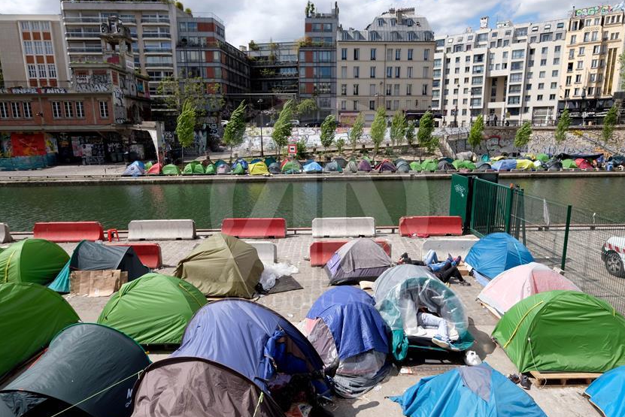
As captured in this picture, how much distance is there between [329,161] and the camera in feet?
129

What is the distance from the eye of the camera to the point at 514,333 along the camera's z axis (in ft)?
22.6

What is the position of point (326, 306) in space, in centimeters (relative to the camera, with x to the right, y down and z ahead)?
(26, 176, 702)

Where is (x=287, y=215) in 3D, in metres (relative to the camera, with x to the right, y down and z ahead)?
(-1.39, 0.38, 22.21)

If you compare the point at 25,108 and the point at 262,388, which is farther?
the point at 25,108

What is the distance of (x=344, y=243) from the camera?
38.1ft

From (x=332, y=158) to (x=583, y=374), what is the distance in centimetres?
3448

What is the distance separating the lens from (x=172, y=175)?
111ft

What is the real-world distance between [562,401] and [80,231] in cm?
1592

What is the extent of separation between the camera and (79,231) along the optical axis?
50.1 feet

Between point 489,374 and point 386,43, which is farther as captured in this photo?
point 386,43

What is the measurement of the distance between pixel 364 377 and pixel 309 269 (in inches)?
218

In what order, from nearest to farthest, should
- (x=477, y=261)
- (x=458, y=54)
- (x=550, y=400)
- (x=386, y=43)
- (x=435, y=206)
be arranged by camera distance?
(x=550, y=400), (x=477, y=261), (x=435, y=206), (x=386, y=43), (x=458, y=54)

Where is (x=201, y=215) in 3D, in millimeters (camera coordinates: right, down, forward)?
(-6363, 385, 22802)

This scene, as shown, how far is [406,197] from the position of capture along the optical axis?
27.2 m

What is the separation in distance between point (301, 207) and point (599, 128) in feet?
142

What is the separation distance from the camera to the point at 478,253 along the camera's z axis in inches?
428

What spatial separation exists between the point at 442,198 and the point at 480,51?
199 feet

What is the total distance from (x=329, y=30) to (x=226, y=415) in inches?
2853

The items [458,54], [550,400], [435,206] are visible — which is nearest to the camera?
[550,400]

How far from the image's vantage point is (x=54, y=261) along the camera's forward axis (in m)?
10.6

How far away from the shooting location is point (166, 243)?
1491 cm

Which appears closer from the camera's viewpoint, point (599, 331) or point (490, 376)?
point (490, 376)
